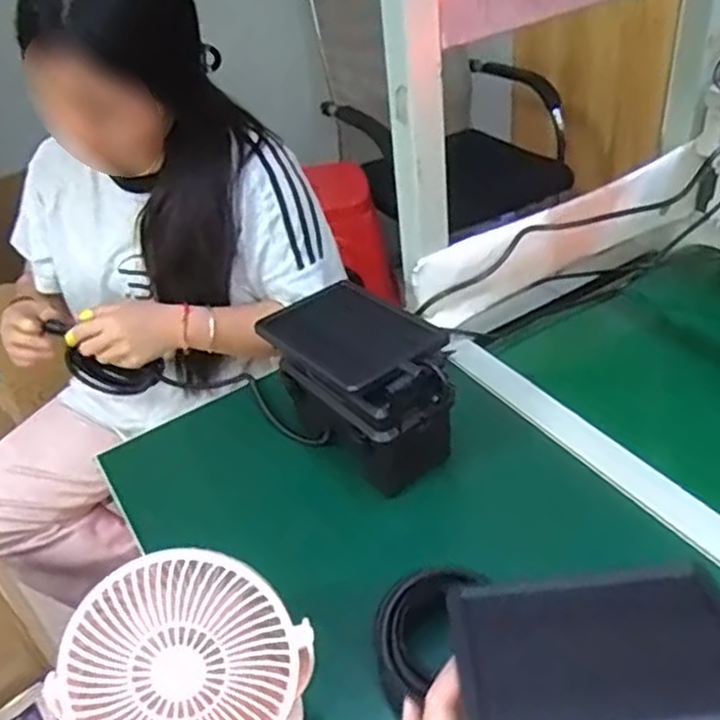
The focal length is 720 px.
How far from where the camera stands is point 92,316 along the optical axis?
89.3 centimetres

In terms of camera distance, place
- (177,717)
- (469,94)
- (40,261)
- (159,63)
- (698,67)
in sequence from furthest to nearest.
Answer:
(469,94)
(40,261)
(698,67)
(159,63)
(177,717)

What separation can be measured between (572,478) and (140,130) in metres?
0.62

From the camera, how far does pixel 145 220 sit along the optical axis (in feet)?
3.03

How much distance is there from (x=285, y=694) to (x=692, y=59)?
2.885 ft

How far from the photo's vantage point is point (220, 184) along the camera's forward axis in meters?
0.89

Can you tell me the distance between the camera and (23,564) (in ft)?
3.71

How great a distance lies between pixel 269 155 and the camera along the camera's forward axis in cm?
91.6

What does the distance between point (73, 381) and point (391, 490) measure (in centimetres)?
67.5

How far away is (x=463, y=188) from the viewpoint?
80.51 inches

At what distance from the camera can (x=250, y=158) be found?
0.90m

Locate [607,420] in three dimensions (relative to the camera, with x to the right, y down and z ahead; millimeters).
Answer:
(391, 96, 1132)

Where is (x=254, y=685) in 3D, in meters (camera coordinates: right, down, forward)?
(-0.069, 0.214, 0.466)

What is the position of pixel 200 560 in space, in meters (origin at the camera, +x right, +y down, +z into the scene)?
(-0.105, 0.132, 0.470)

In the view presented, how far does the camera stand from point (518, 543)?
0.69 m

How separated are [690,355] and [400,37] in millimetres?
640

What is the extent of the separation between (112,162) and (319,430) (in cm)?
43.5

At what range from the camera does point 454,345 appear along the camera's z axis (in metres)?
0.85

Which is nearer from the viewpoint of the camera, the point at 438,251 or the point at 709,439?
the point at 438,251

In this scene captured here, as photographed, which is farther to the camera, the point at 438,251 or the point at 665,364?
the point at 665,364

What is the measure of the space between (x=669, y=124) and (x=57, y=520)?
107.3 centimetres

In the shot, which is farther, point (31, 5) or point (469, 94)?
point (469, 94)

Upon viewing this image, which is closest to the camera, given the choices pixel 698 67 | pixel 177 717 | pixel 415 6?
pixel 177 717
